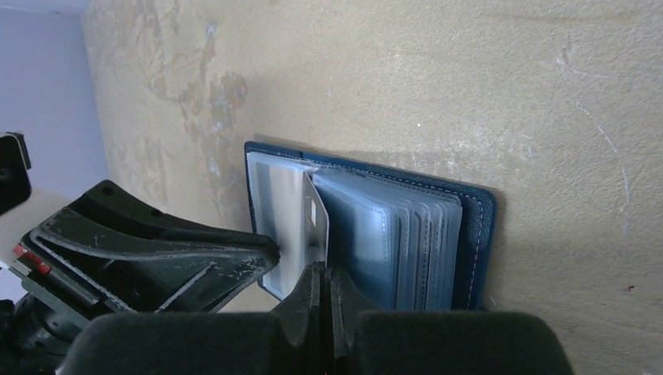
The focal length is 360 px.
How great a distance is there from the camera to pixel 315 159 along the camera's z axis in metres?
0.183

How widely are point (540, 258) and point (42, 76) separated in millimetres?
825

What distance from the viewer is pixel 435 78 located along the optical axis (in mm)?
126

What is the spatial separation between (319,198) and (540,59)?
0.307ft

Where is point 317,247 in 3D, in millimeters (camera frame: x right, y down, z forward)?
(-6, 27, 160)

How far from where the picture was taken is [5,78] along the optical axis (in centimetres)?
60.9

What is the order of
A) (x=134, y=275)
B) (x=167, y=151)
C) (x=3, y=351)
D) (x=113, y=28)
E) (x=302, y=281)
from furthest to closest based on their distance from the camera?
(x=113, y=28), (x=167, y=151), (x=3, y=351), (x=134, y=275), (x=302, y=281)

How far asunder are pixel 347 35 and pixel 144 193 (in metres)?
0.442

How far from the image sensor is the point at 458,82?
0.120 meters

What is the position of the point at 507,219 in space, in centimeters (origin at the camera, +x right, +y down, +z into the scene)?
(5.7, 1.0, 11.5)

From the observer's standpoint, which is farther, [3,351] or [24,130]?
[24,130]

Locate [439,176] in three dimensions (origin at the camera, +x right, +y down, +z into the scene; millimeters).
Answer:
(40, -4, 132)

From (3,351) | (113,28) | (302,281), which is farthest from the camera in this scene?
(113,28)

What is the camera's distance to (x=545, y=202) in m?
0.105

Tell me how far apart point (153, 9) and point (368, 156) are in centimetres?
30.5

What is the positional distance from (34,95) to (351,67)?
735 millimetres

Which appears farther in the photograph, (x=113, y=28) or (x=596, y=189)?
(x=113, y=28)

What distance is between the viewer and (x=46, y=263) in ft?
0.608

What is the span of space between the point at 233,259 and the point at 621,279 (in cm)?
17.2

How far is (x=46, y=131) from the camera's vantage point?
0.650 m

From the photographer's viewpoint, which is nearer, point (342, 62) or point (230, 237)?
point (342, 62)

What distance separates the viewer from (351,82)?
157mm

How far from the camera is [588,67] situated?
3.62 inches
